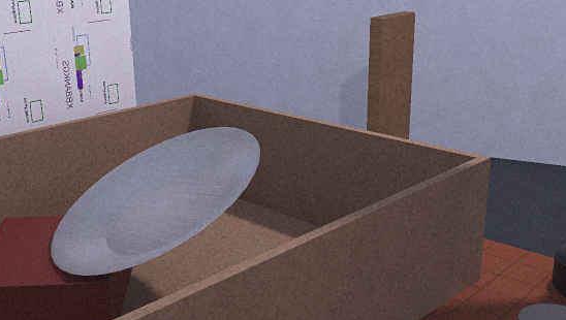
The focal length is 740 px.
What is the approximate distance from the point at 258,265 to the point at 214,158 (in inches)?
8.57

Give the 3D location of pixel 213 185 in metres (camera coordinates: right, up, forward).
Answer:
(-0.059, -0.022, 0.631)

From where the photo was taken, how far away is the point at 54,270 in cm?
58.5

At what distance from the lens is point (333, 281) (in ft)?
1.716

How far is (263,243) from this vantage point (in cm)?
77.4

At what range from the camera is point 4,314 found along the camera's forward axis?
0.568m

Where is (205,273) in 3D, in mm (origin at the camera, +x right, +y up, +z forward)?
(-75, -109, 708)

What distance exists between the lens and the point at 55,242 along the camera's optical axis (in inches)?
24.52

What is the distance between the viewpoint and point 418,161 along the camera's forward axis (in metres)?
0.707

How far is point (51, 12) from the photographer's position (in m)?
0.819

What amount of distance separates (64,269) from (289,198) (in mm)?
321

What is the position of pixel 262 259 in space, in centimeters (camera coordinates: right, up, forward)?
(-1.3, -6.3, 46.5)

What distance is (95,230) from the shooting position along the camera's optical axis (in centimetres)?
64.1

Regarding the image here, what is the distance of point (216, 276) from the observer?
0.443 metres
